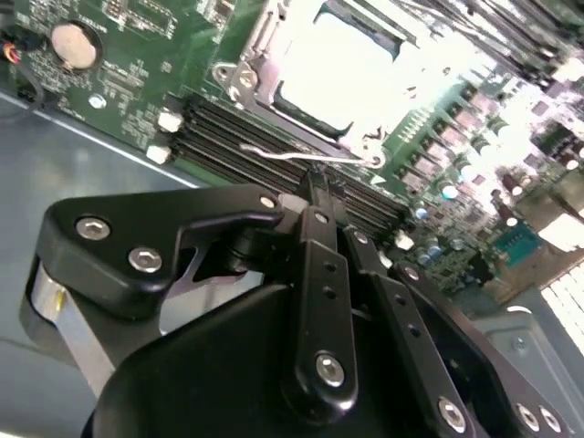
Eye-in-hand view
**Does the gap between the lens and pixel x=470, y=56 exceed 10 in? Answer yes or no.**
no

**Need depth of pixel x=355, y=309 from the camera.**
3.7 in

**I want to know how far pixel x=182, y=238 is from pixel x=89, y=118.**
6.0 in

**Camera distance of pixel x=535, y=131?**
7.4 in

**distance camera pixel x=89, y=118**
7.7 in

